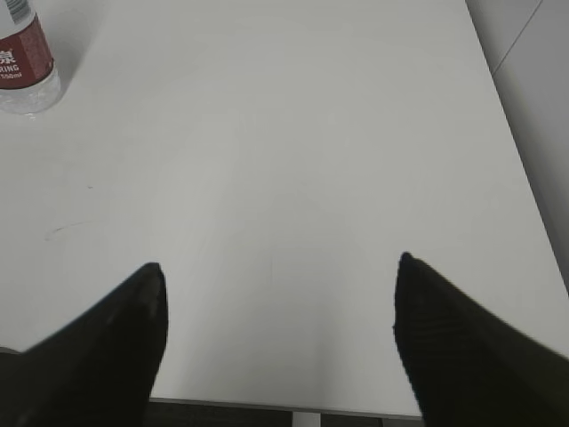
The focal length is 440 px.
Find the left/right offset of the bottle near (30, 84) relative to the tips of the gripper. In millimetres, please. Left 215mm.
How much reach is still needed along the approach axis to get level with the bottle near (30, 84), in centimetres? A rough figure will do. Roughly 30cm.
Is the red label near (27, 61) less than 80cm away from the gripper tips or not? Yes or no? Yes.
